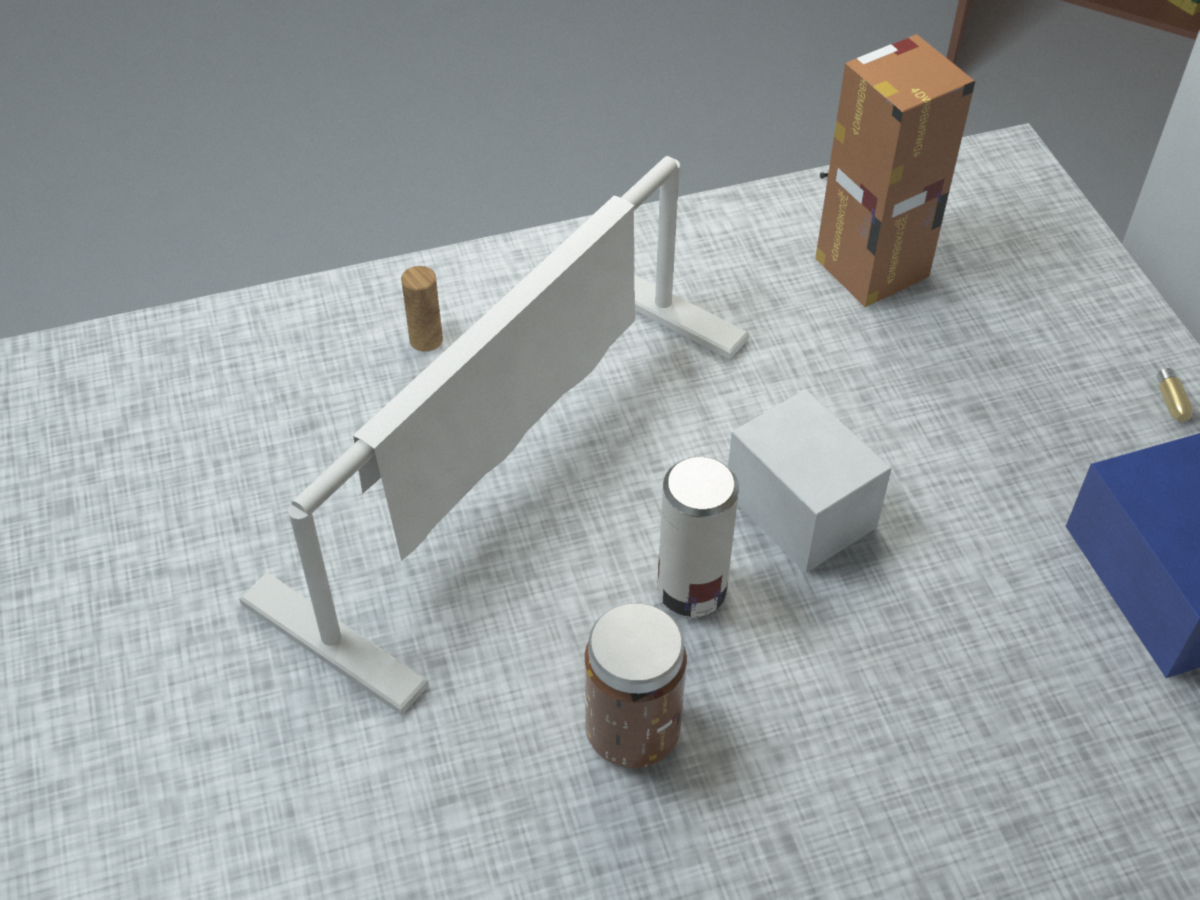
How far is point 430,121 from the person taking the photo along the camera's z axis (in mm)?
2769

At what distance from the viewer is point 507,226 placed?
8.505 feet

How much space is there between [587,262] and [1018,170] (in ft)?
1.757

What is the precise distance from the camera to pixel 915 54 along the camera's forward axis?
1231 millimetres

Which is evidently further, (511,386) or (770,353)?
(770,353)

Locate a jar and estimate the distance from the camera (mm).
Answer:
(634, 685), 979 mm

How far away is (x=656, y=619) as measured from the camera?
39.64 inches

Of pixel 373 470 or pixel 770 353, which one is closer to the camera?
pixel 373 470

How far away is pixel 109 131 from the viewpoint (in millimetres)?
2748

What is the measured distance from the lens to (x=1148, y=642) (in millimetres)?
1123

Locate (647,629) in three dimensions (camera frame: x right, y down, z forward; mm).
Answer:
(31, 118, 1002)

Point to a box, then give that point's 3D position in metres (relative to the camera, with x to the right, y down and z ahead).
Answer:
(807, 479), at (0.154, 0.022, 1.133)

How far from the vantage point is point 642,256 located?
1.393 metres

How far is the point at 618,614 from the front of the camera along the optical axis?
1.009m

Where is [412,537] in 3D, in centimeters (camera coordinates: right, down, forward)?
(-13.7, 6.4, 111.3)

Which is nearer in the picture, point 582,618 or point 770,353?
point 582,618

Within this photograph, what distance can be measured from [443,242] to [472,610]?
150.3cm

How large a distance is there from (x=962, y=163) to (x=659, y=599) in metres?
0.591

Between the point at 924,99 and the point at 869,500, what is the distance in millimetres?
319
